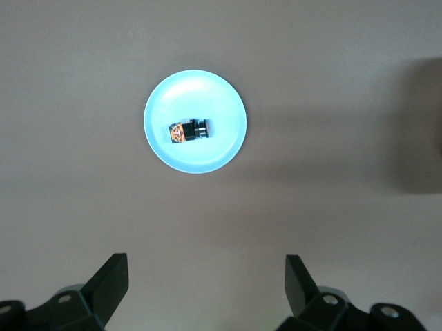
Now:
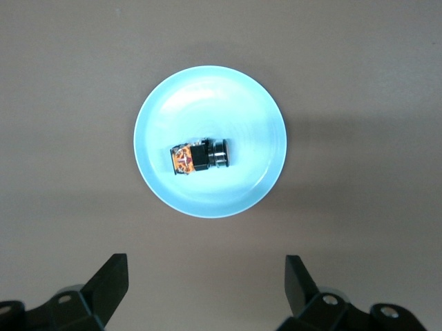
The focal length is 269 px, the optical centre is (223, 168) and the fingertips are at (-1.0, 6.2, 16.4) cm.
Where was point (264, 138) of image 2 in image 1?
[232, 119]
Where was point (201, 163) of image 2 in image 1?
[190, 135]
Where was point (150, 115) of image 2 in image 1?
[154, 103]
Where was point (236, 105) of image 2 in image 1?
[213, 96]
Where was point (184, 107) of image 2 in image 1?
[177, 97]
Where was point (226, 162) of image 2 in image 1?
[207, 134]
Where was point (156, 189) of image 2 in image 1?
[159, 155]
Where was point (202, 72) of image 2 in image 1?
[189, 74]
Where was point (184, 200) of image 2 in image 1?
[179, 162]
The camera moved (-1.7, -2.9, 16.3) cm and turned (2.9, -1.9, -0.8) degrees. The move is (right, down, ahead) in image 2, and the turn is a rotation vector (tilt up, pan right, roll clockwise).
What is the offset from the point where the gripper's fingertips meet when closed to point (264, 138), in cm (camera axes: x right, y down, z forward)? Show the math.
In image 1: (232, 119)
Lens distortion: small
Corrected for the turn = (232, 119) rotated by (-2.9, 1.9, 0.8) degrees = (241, 133)
Disparity in x = 241 - 264 = -23 px
Pixels from centre = 241 - 223 = 18 px
Depth = (focal length * move right - pixels from centre * move ahead) / disparity = (269 * (-1.7) - 18 * 16.3) / (-23) = (-457.3 - 293.4) / (-23) = -750.7 / (-23) = 32.6 cm
Right of the camera = (x - centre x) * depth / focal length = (264 - 223) * 32.6 / 269 = 5.0 cm
Down from the camera = (y - centre y) * depth / focal length = (138 - 168) * 32.6 / 269 = -3.6 cm
Offset = (right, down, depth) - fingertips = (5.0, -3.6, 32.6) - (-1.0, 6.2, 16.4) = (6.0, -9.8, 16.2) cm
Between the fingers? no
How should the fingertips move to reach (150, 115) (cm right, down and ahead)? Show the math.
In image 1: (154, 103)
Lens distortion: small, but the shift is too small to rely on once the turn is undone
Depth by eye: about 32.5 cm
Right of the camera = (x - centre x) * depth / focal length = (150 - 223) * 32.5 / 269 = -8.8 cm
Down from the camera = (y - centre y) * depth / focal length = (115 - 168) * 32.5 / 269 = -6.4 cm
Offset = (right, down, depth) - fingertips = (-8.8, -6.4, 32.5) - (-1.0, 6.2, 16.4) = (-7.8, -12.6, 16.1) cm
Between the fingers? no
